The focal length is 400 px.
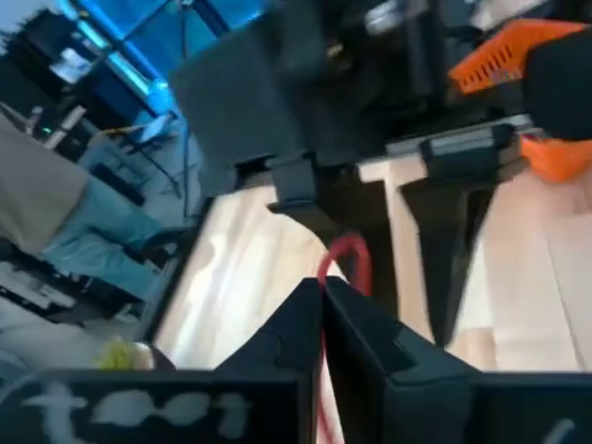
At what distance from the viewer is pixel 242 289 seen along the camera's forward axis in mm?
470

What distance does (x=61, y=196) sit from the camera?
159.4 cm

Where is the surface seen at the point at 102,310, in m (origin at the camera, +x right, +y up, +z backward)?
(-1.103, -0.503, -2.246)

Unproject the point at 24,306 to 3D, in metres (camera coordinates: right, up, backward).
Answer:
(-1.772, -0.550, -2.542)

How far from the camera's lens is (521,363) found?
25.0cm

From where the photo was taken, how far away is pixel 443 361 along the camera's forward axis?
0.205 feet

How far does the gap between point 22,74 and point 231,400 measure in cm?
448.5

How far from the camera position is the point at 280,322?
7.7 centimetres

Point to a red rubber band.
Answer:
[348,257]

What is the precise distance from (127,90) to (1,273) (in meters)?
2.58

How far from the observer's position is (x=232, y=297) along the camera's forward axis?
47.1 cm

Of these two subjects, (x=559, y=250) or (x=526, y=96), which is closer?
(x=526, y=96)

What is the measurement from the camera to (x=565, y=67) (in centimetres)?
10.0

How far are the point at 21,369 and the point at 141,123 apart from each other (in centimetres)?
269.7

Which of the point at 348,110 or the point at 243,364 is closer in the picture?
the point at 243,364

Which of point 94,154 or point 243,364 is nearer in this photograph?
point 243,364

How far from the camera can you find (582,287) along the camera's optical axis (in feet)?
0.84

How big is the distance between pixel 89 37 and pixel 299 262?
438.6 cm
